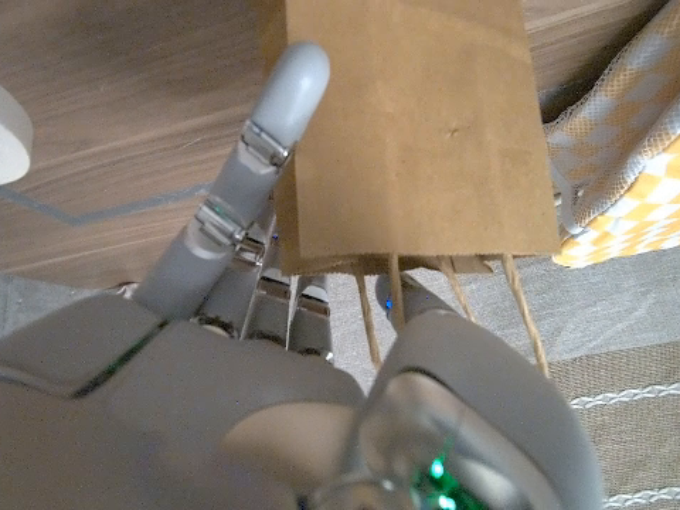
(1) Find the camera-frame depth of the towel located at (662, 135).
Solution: 230 mm
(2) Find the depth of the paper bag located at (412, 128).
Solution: 114 mm
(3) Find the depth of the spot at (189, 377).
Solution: 61 mm
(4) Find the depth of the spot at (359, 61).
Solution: 112 mm
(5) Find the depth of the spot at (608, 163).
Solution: 287 mm
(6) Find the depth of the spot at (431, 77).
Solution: 125 mm
